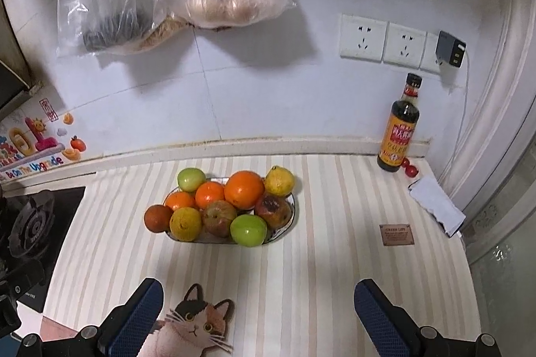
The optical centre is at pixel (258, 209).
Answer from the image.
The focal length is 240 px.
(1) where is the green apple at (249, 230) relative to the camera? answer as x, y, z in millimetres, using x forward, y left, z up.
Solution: (393, 13, -28)
